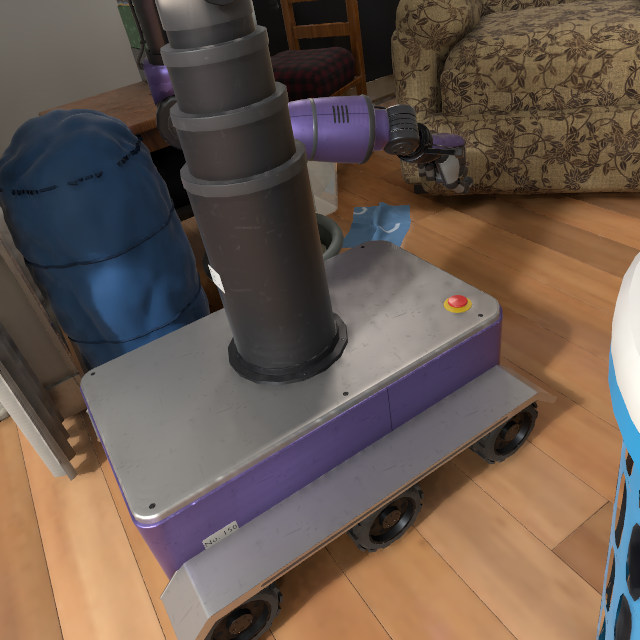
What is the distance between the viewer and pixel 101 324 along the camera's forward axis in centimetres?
114.2

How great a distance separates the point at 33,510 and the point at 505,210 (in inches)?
59.57

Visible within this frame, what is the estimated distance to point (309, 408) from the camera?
79.4cm

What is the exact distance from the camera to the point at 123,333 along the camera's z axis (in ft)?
3.81

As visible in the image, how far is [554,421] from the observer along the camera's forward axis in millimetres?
1048

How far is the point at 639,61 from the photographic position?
4.568 feet

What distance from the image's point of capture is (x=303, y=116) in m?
1.11

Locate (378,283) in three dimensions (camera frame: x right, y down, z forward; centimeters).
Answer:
(11.1, -6.9, 102.7)

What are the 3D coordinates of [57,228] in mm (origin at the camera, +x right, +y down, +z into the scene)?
(-488, -170, 1010)

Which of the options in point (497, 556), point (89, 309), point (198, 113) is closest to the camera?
point (198, 113)

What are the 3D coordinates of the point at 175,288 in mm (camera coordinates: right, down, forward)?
(-316, -69, 1188)

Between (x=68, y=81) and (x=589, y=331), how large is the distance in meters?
1.99

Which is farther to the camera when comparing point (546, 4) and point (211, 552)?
point (546, 4)

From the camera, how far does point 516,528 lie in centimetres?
89.2

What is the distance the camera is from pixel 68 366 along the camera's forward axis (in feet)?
4.08

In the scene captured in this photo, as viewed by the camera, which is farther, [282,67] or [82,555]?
[282,67]

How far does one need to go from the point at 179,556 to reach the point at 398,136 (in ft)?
2.99

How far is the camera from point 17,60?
193.7 centimetres

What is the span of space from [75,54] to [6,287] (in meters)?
1.33

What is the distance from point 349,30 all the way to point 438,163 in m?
0.97

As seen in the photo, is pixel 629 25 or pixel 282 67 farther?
pixel 282 67

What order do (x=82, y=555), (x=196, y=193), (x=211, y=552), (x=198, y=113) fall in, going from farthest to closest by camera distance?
(x=82, y=555) → (x=211, y=552) → (x=196, y=193) → (x=198, y=113)

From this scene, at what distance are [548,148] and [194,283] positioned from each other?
3.450ft
